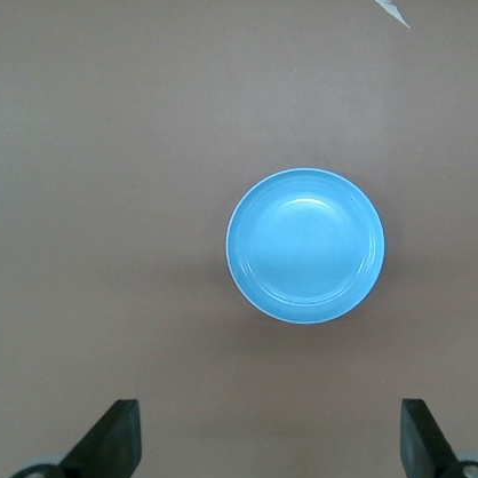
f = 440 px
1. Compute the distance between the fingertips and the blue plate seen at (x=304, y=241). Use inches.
16.3
